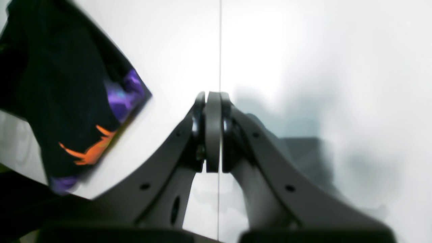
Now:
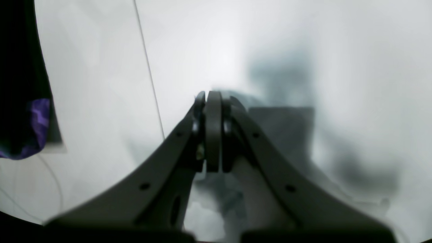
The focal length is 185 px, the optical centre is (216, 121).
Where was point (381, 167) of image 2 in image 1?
[384, 217]
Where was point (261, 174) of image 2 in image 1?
on the gripper
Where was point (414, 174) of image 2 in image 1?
[412, 228]
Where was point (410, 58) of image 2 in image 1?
[415, 139]
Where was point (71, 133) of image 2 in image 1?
[148, 139]
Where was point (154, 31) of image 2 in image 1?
[227, 84]
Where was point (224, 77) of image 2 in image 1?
[270, 124]
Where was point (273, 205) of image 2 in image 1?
on the gripper
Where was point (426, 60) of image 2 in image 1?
[428, 143]
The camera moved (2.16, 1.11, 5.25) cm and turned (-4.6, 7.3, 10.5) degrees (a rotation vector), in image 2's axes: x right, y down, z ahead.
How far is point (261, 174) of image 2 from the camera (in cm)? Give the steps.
Same point in image 1: it moves with the camera, so can't triangulate
Depth ≈ 6.4 cm
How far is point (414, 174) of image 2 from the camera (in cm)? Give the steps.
Same point in image 1: (412, 228)
Lens distortion: too large to triangulate
Depth ≈ 11.6 cm
